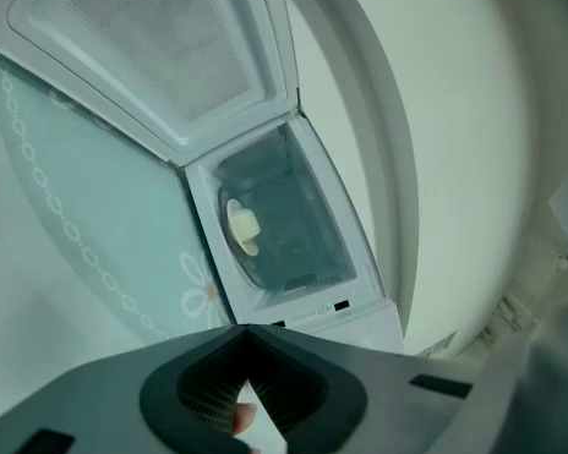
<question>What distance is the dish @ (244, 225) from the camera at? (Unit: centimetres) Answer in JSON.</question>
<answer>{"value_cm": 33.6}</answer>
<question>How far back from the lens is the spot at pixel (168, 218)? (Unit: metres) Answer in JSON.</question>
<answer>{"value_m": 0.239}</answer>
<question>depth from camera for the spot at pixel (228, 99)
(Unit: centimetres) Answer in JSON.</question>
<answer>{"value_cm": 22.8}</answer>
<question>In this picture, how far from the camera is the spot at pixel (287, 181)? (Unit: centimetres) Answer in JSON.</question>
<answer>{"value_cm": 54.8}</answer>
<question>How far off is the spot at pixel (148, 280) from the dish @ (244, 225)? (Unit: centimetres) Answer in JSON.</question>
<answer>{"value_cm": 19.9}</answer>
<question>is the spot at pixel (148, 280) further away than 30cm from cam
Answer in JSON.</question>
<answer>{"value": false}</answer>
